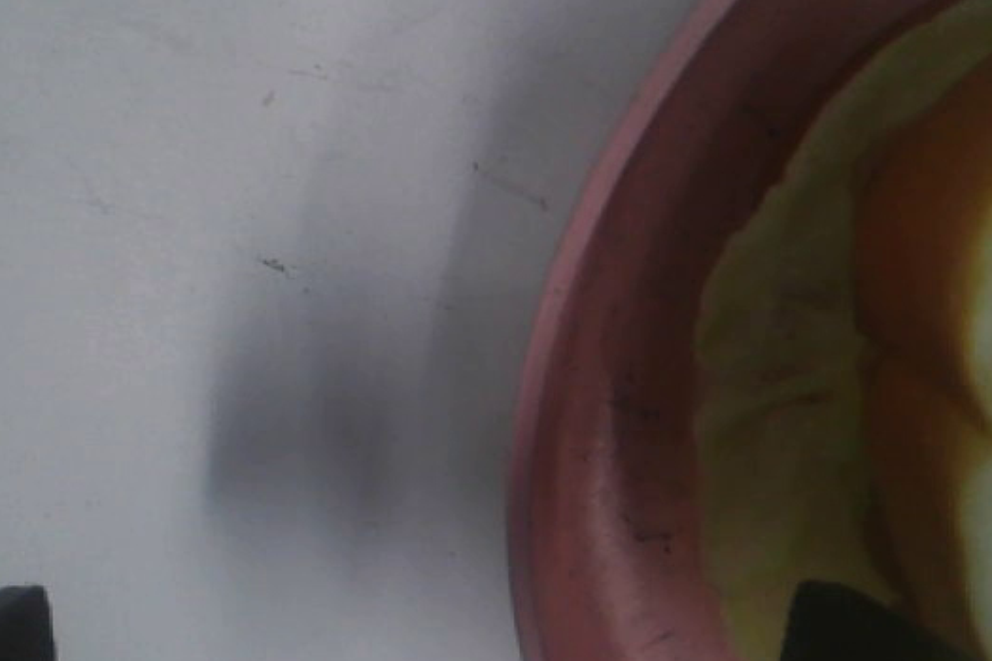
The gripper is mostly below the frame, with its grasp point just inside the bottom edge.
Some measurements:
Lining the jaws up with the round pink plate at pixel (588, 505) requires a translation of 1.1 inches to the right and 0.1 inches up.
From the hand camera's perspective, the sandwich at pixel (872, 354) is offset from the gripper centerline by 1.4 inches up.
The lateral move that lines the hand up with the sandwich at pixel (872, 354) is 2.3 inches to the right.
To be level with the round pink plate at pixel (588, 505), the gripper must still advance 1.5 inches.
